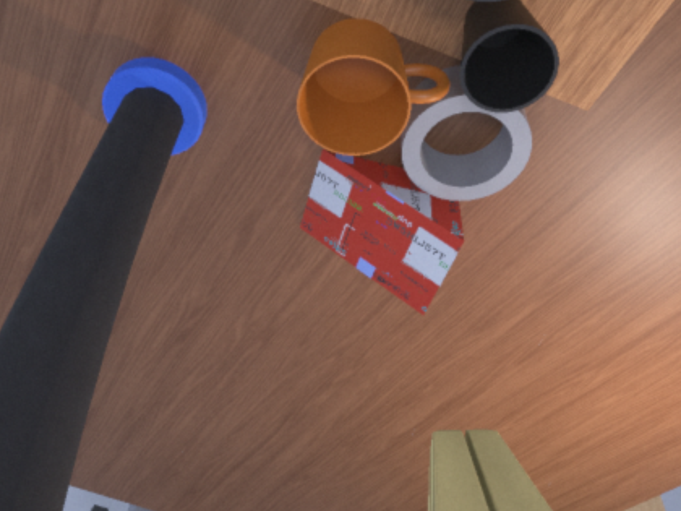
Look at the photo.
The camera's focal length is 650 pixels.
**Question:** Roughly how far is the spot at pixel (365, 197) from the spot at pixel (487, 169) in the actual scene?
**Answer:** About 11 centimetres.

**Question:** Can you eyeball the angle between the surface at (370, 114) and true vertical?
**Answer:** About 4 degrees.

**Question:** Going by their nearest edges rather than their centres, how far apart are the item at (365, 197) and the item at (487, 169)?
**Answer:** About 1 centimetre.

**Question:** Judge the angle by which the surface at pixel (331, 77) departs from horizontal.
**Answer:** About 0 degrees.

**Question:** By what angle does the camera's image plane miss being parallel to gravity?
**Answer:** About 46 degrees.

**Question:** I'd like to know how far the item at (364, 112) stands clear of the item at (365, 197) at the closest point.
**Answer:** About 5 centimetres.

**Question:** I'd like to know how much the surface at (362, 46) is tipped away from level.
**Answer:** About 87 degrees.

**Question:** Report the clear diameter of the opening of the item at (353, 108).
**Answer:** About 8 centimetres.

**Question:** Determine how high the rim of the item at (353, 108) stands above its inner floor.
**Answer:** About 7 centimetres.

